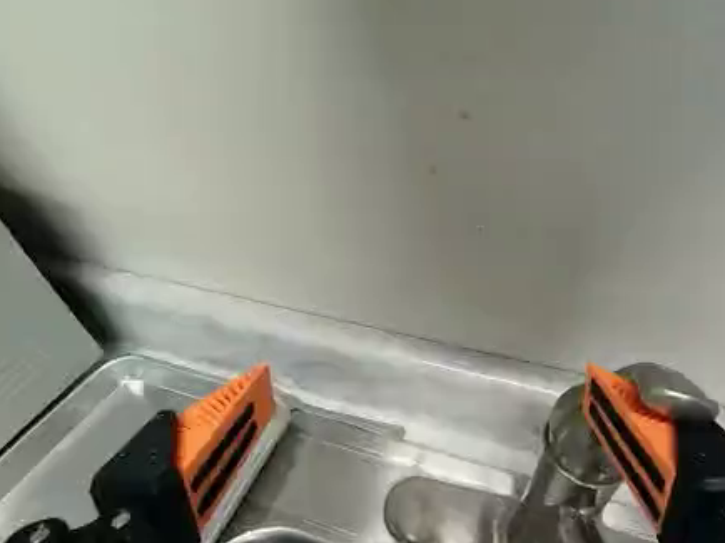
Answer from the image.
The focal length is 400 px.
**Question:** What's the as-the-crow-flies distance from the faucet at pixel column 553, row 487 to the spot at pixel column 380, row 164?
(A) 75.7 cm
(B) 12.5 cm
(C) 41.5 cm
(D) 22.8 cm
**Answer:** D

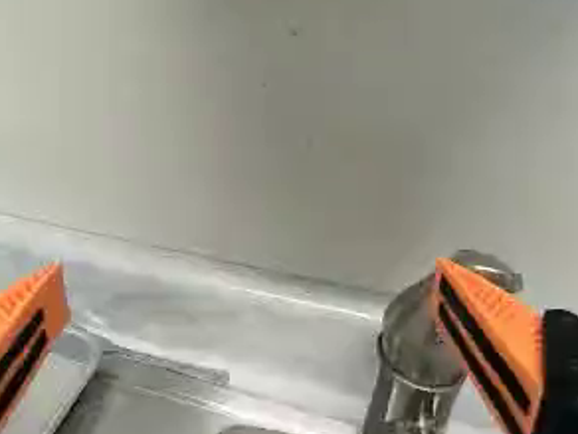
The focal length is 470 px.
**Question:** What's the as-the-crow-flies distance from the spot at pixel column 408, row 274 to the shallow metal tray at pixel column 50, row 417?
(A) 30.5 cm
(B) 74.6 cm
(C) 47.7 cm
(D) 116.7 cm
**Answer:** A

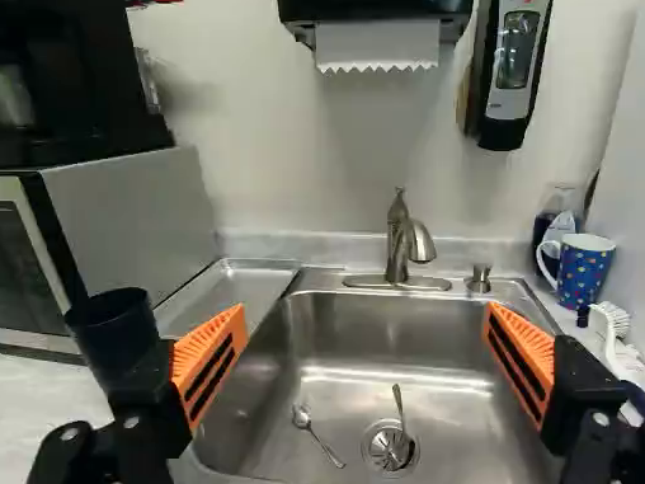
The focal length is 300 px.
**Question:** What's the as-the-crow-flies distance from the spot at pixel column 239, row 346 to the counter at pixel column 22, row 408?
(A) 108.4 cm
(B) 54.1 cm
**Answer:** B

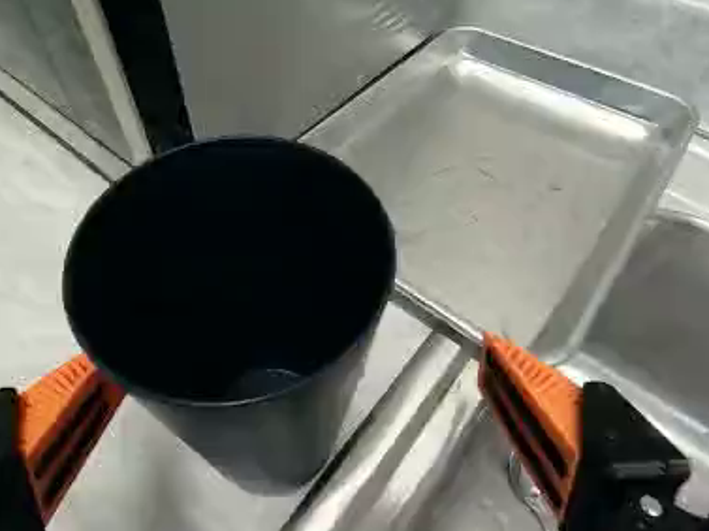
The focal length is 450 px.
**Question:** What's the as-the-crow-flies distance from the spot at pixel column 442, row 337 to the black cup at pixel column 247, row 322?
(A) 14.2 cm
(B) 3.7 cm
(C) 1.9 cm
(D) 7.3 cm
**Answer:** A

